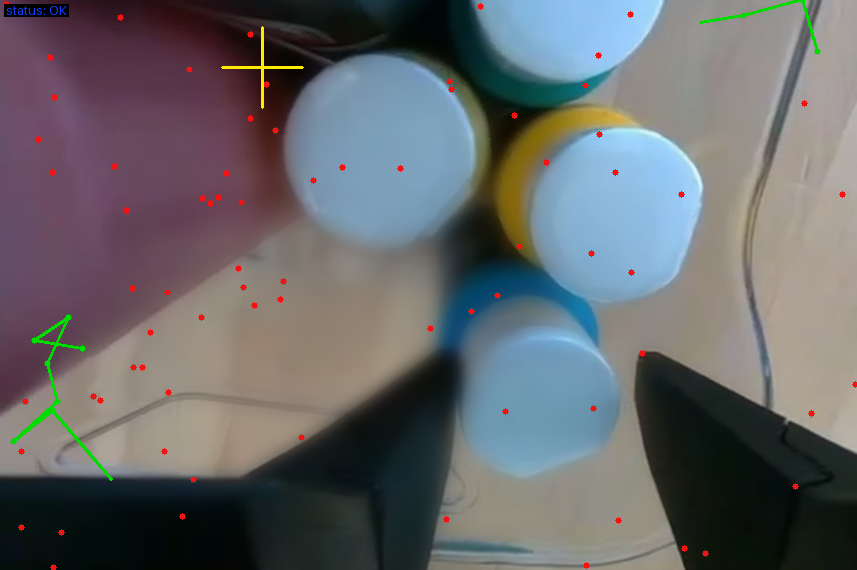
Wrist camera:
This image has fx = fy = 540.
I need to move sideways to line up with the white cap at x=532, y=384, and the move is 4 mm left.
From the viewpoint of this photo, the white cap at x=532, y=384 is 84 mm away.
